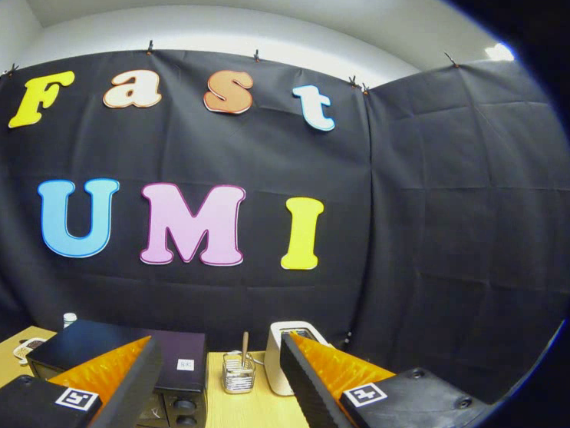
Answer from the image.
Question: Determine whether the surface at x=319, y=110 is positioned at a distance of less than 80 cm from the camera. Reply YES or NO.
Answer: NO

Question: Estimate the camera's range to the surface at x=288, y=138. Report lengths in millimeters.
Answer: It's about 1047 mm away.

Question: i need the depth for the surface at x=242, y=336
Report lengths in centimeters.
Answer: Depth: 86.2 cm.

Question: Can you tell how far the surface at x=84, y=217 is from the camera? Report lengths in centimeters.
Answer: Depth: 68.6 cm.

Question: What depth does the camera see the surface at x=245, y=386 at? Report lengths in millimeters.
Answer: Roughly 472 mm from the viewpoint.

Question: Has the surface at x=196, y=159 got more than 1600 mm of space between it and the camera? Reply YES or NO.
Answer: NO

